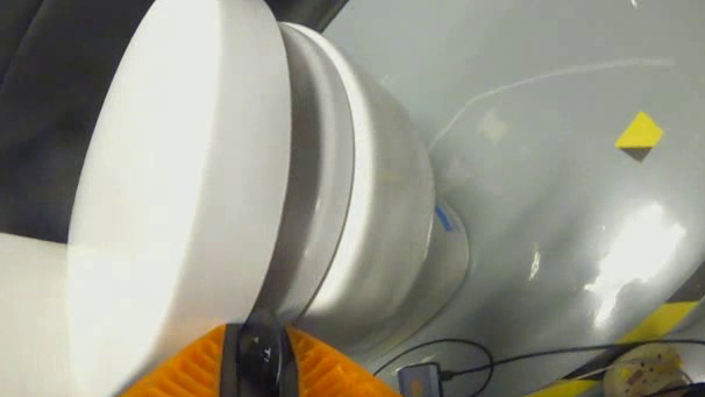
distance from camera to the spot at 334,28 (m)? approx. 0.75 m
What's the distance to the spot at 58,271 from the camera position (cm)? approx. 40 cm
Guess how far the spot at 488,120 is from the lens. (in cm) approx. 45 cm
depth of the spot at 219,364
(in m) approx. 0.11 m
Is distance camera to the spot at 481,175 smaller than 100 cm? yes
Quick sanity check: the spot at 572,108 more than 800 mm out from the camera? no
